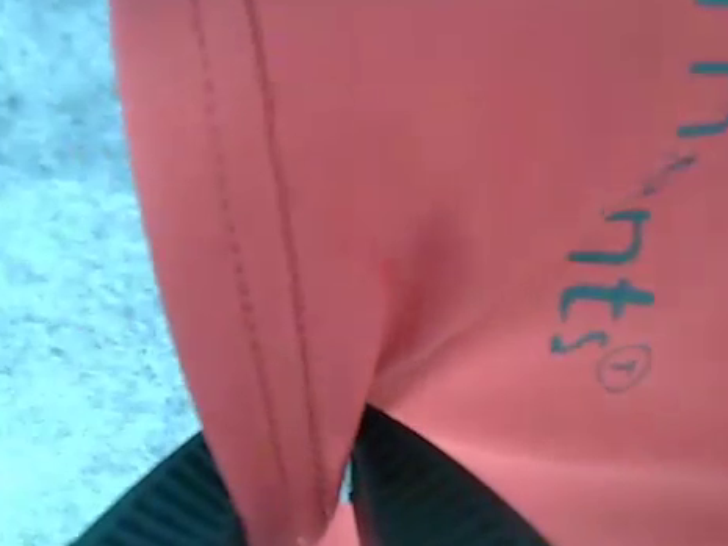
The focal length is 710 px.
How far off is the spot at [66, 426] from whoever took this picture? Roughly 6.1 inches
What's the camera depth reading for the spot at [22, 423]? Roughly 6.0 inches
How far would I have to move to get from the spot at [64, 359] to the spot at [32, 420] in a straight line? Roughly 0.8 inches
